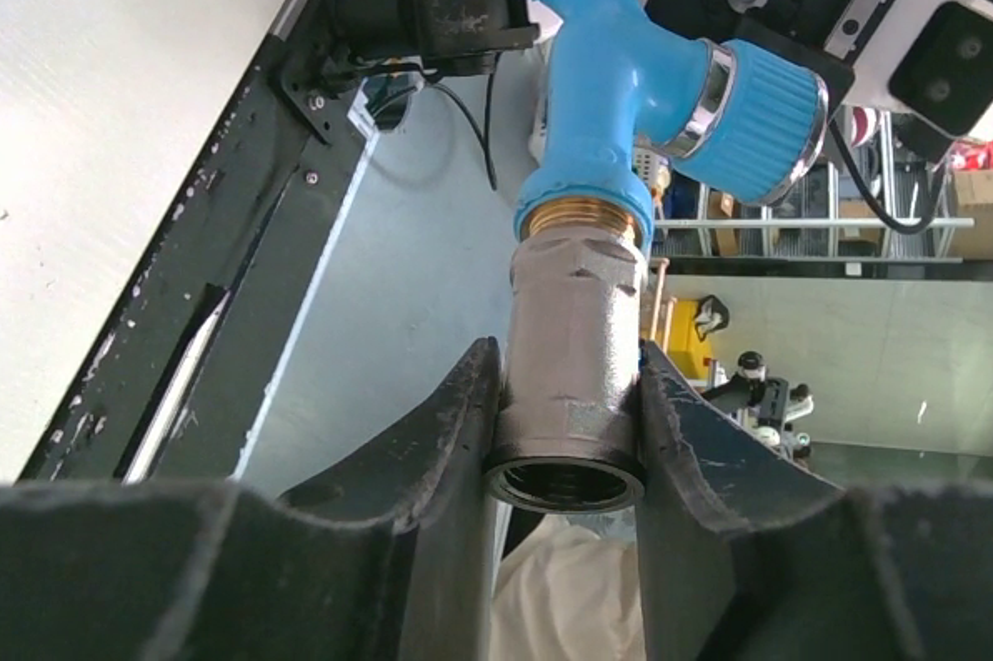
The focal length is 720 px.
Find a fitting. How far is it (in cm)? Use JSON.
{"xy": [583, 415], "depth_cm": 11.1}
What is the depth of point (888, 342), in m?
4.526
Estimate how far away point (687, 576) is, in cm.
7.1
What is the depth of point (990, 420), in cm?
464.4
